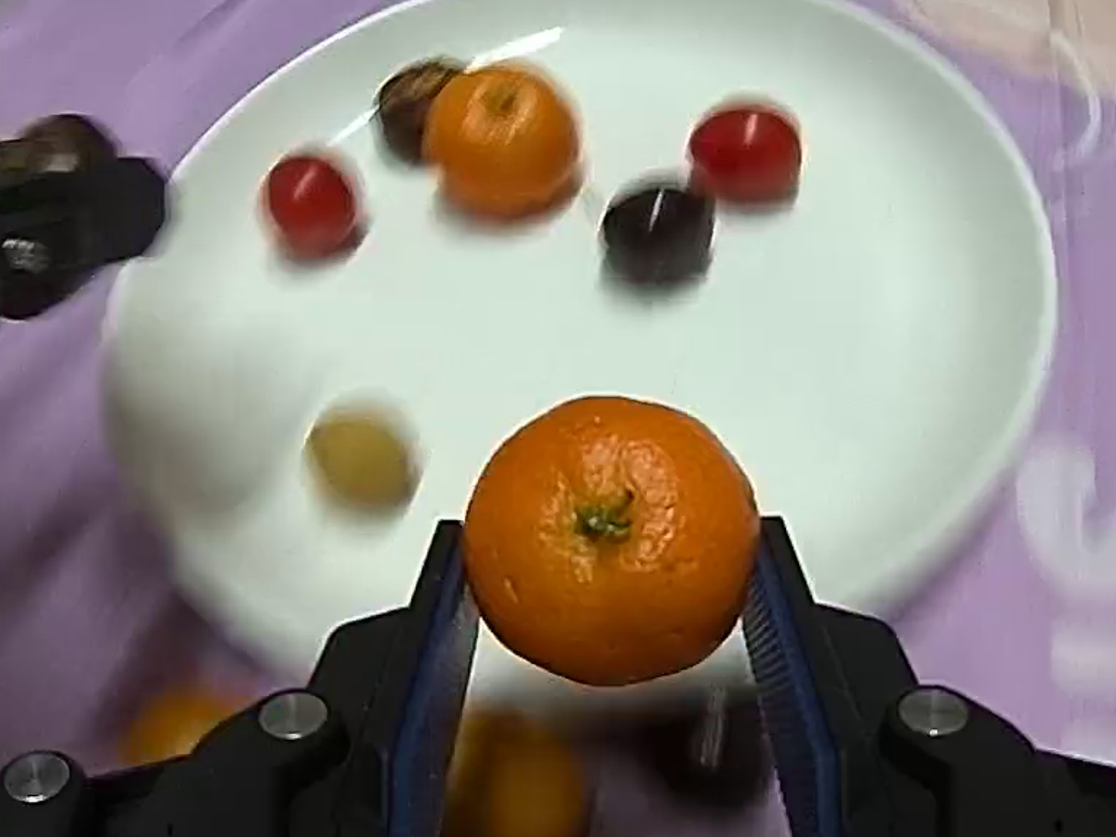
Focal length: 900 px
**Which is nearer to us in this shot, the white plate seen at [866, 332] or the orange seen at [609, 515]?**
The orange

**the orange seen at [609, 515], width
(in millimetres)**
About 36 mm

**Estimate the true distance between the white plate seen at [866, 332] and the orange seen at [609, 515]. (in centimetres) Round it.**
About 14 cm

